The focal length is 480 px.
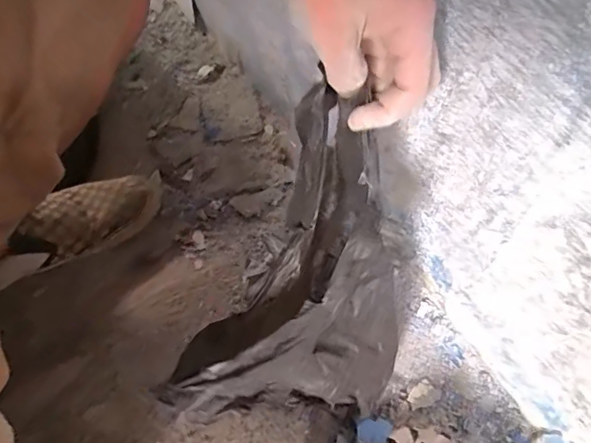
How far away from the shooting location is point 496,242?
0.35 meters

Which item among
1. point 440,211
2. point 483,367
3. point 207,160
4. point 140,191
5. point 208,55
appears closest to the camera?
point 440,211

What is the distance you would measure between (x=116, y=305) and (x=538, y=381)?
1.400ft

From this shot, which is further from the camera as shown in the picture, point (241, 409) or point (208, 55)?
point (208, 55)

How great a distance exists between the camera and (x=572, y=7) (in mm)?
211

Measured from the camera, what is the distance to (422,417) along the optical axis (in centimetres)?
44.6

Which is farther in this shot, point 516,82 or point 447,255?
point 447,255

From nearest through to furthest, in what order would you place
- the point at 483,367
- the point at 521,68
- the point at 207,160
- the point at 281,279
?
1. the point at 521,68
2. the point at 281,279
3. the point at 483,367
4. the point at 207,160

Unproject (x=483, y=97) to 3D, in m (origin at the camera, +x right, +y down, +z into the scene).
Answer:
(0.117, -0.077, 0.291)

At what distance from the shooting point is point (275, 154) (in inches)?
25.03

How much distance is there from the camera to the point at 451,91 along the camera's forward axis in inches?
12.42

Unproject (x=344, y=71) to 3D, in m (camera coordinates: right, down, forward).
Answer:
(0.026, -0.080, 0.252)

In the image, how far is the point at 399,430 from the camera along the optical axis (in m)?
0.42

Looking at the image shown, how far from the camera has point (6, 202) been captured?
1.207 ft

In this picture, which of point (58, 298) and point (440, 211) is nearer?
point (440, 211)

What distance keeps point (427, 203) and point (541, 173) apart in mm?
142

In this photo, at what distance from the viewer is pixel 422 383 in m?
0.46

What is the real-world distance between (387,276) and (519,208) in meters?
0.10

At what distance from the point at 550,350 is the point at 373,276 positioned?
0.15 meters

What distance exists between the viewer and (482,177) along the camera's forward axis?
12.96 inches

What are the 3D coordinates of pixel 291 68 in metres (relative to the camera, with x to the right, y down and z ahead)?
(-0.004, -0.173, 0.541)

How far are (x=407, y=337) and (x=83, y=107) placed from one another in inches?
14.26

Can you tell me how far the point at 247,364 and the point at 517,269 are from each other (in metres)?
0.20
